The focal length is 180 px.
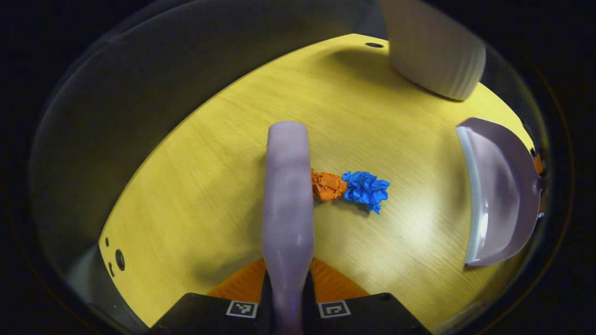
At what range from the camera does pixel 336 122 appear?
0.712ft

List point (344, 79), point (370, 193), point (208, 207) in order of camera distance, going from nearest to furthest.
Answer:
point (370, 193) < point (208, 207) < point (344, 79)

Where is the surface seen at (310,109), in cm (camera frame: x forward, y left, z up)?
(23.4, -1.8, 9.4)

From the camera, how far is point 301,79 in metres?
0.274

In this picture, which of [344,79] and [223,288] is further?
[344,79]

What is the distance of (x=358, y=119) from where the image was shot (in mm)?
215

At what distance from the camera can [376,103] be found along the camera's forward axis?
0.226 meters

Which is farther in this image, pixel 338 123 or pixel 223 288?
pixel 338 123

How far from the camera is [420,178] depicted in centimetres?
16.7

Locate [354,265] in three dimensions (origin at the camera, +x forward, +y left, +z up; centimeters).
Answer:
(13.5, -5.6, -10.4)

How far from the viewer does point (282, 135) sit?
0.467 ft

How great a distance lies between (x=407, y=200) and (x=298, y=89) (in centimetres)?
23.9

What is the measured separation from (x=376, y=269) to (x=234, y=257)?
147mm

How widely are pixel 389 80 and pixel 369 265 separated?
12.83 inches

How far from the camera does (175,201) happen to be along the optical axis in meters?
0.195

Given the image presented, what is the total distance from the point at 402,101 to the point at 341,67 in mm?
141

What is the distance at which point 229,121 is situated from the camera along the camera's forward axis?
24.7 centimetres

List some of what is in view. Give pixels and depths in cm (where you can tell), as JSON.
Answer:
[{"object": "yellow counter", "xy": [201, 199], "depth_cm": 19.1}, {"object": "white garbage bin", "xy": [430, 41]}, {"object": "dustpan", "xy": [500, 193]}, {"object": "broom", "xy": [288, 199], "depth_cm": 11.5}]
